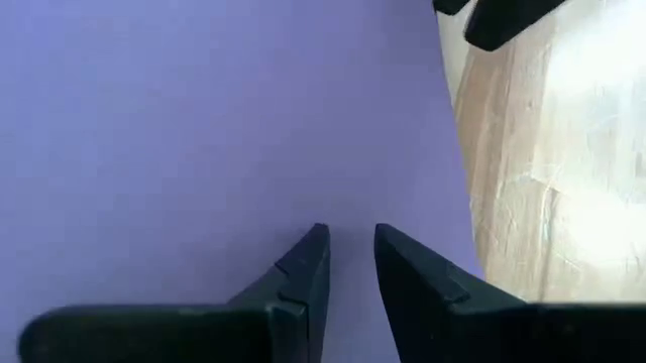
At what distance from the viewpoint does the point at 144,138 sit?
0.10m

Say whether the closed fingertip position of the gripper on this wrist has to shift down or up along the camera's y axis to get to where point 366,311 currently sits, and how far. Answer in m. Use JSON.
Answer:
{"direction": "down", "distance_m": 0.023}

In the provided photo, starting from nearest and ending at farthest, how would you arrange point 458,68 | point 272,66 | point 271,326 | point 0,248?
point 271,326
point 0,248
point 272,66
point 458,68

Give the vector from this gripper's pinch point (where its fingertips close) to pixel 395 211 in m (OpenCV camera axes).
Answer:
(0.015, -0.010, 0.008)

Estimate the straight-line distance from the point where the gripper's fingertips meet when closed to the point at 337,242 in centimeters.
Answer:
0.6

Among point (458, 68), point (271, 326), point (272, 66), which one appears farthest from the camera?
point (458, 68)

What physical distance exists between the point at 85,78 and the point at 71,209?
4.2 centimetres

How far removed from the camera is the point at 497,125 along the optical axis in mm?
145

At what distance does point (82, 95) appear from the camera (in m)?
0.10

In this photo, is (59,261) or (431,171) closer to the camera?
(59,261)

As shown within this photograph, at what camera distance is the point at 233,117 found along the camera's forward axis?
112mm

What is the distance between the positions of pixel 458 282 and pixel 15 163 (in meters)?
0.12

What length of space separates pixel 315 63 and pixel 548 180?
11.5 cm

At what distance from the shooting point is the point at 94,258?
9.4cm

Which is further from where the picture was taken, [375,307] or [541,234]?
[541,234]

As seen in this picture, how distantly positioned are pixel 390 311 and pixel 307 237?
3.1cm

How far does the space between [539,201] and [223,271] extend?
0.437 feet

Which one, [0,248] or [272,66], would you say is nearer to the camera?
[0,248]

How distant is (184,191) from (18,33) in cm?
6.9

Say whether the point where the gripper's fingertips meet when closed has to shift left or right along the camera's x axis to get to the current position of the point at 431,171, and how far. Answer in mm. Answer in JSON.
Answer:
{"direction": "right", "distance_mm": 30}

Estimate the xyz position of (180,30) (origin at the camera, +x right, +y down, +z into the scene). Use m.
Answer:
(-0.051, -0.054, 0.114)

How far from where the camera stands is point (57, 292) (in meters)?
0.09

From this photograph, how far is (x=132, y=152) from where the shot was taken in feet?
0.34

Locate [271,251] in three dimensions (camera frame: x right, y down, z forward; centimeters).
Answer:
(-1.8, 2.1, 10.5)

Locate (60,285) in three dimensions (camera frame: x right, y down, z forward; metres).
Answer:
(-0.075, 0.028, 0.091)

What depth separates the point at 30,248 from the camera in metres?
0.09

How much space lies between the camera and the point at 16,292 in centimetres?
8.8
